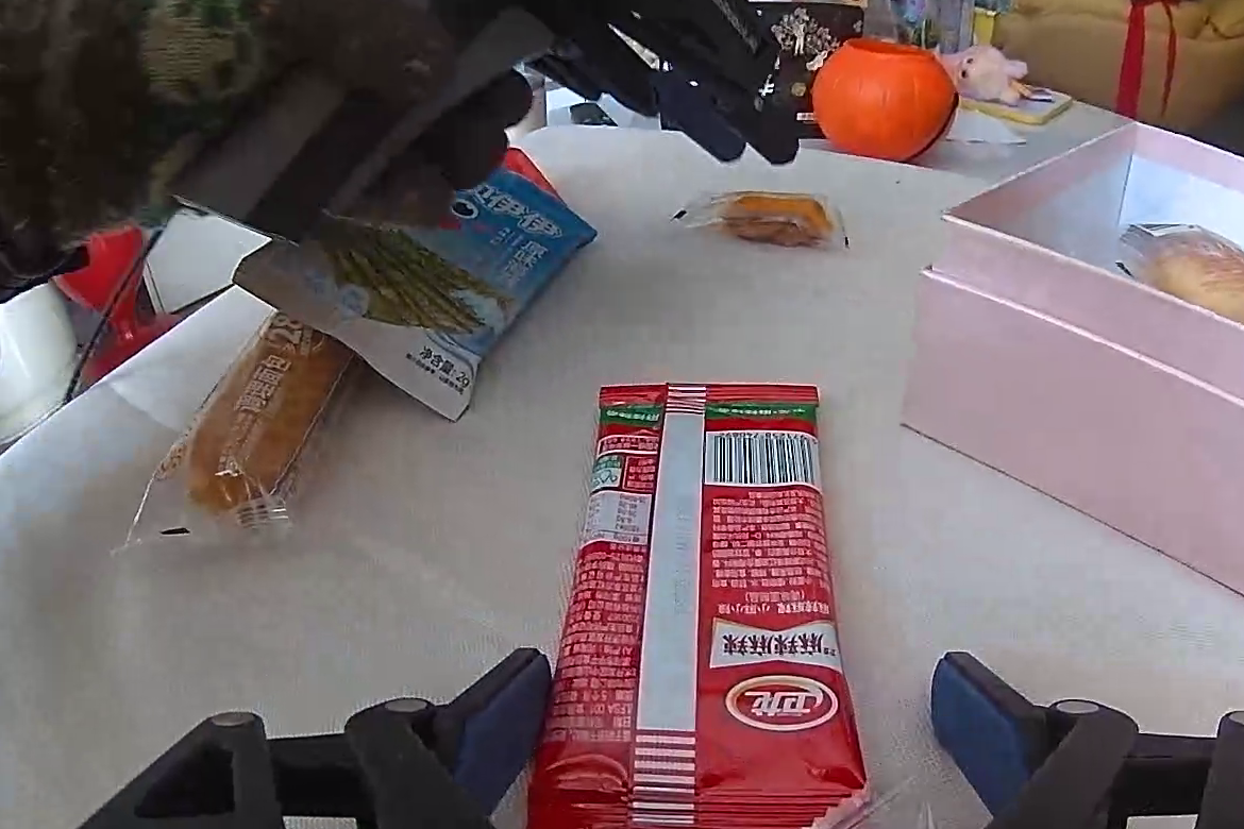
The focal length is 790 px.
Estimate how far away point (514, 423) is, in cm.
23.4
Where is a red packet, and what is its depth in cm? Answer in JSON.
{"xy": [702, 706], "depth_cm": 14.9}
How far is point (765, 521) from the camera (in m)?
0.188
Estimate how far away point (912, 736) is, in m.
0.151
